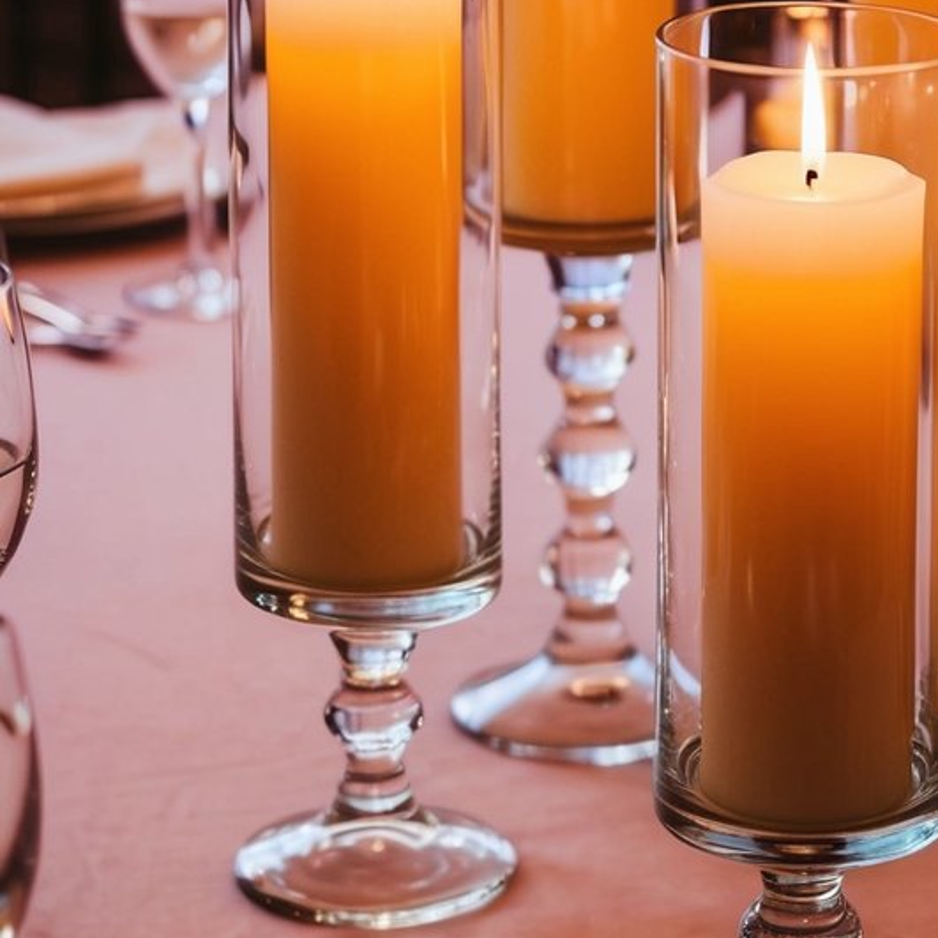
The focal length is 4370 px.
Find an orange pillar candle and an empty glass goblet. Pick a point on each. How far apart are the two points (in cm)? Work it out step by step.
Orange pillar candle: pixel (809, 484), depth ≈ 138.5 cm
Empty glass goblet: pixel (181, 39), depth ≈ 224.5 cm
Offset in the image plane ≈ 35.1 cm
Depth offset = 224.5 - 138.5 = 86.0 cm
Straight-line distance = sqrt(offset in the image plane^2 + depth offset^2) = sqrt(35.1^2 + 86.0^2) = 92.9 cm
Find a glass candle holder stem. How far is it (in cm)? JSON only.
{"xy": [583, 553], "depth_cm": 177.4}
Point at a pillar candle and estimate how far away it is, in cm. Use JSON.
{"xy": [368, 262], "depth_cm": 153.8}
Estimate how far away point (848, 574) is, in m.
1.392
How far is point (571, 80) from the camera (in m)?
1.724
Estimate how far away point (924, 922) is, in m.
1.547
